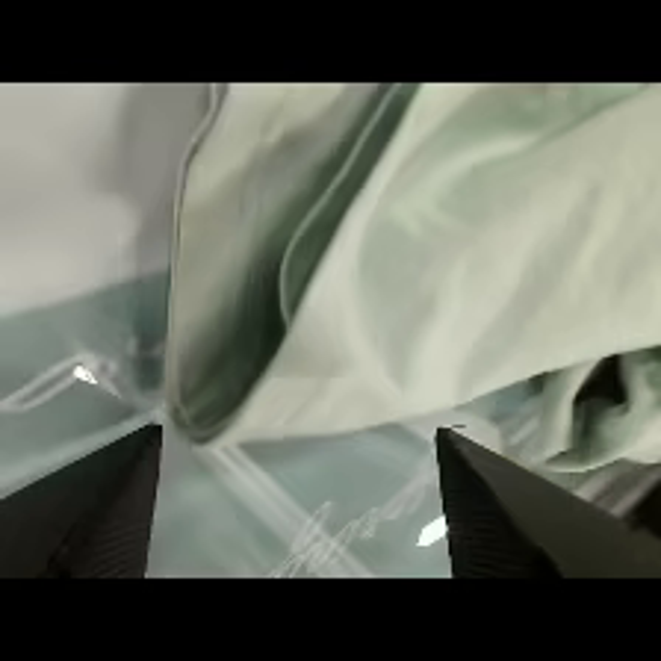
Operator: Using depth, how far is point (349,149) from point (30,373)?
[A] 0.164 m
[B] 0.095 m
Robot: B
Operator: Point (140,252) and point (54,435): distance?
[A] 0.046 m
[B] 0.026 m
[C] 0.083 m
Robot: A
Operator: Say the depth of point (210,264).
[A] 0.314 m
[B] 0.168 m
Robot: B
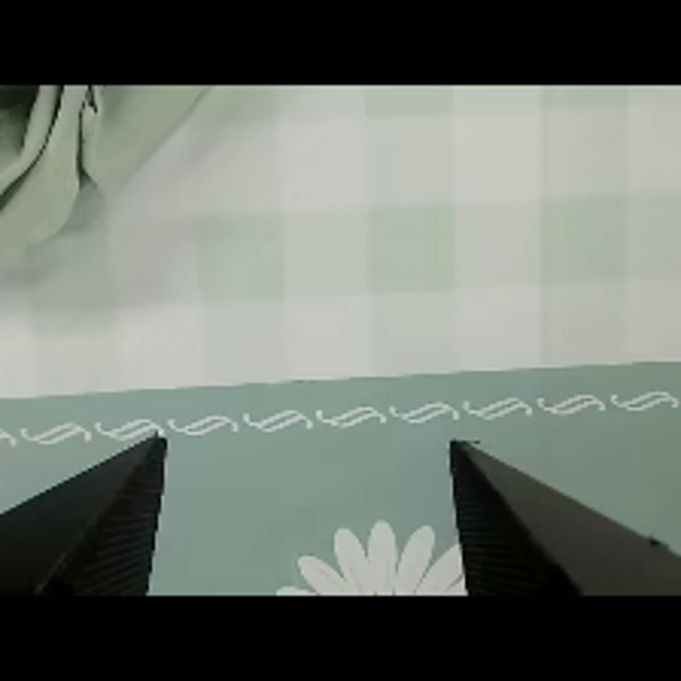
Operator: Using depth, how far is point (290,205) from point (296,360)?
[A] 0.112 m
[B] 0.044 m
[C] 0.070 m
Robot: C
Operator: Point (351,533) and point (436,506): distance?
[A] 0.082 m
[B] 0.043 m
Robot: B
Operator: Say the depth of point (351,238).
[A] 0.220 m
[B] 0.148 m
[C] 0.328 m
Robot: C
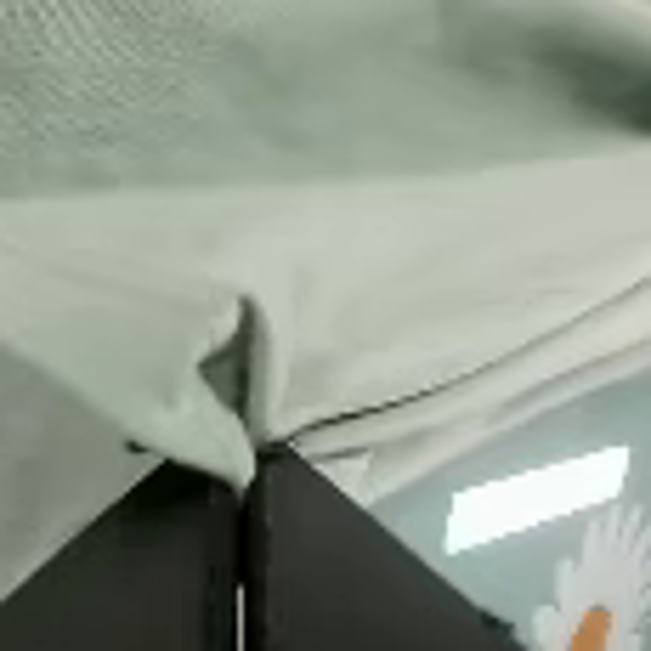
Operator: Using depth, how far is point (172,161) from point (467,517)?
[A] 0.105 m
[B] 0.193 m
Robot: B
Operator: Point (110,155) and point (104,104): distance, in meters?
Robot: 0.010 m
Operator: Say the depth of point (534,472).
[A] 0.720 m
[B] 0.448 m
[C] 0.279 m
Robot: B
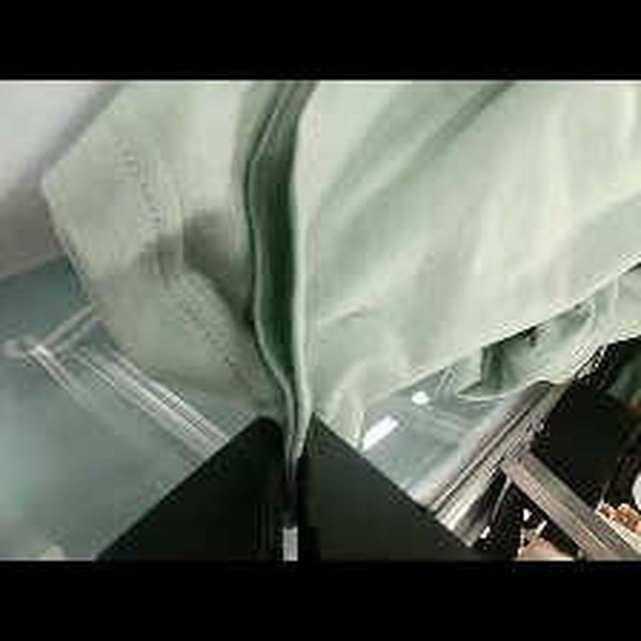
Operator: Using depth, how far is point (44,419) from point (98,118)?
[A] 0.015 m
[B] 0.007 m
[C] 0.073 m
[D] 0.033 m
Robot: C
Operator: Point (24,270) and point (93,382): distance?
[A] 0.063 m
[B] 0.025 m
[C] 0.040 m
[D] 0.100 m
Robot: C
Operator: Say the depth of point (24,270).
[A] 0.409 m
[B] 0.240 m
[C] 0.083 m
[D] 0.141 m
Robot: D
